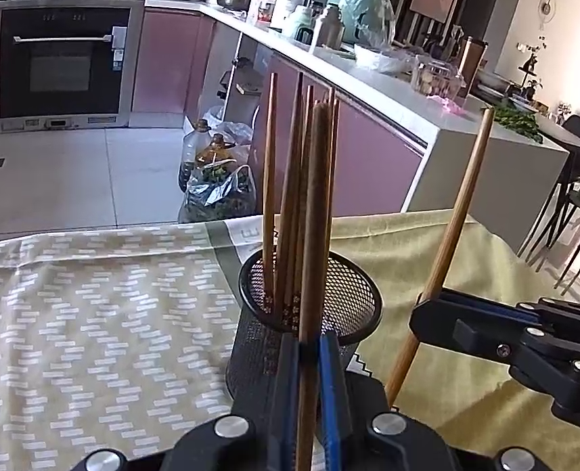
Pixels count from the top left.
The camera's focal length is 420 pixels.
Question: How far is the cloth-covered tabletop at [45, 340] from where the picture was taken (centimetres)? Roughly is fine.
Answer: 27

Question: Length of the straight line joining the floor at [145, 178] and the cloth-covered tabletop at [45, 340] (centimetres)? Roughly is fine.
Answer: 179

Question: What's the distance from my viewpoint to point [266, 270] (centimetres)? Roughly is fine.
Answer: 26

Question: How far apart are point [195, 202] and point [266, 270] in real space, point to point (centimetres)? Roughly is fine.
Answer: 126

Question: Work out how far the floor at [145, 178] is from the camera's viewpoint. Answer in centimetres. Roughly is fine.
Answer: 194

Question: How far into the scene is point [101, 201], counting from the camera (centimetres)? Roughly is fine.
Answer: 170

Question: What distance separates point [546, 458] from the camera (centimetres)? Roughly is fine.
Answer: 27

